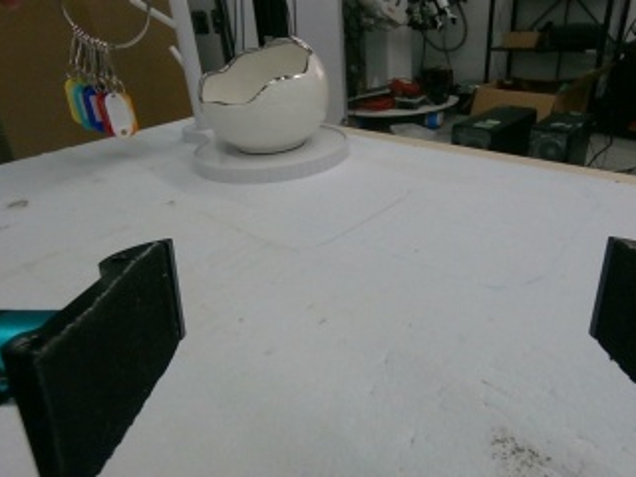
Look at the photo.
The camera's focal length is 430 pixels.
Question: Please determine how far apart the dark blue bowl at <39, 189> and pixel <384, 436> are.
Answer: I don't see the dark blue bowl anywhere in the frame.

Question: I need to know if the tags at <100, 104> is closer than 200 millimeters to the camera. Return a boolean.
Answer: false

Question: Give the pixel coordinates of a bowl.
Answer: <267, 94>

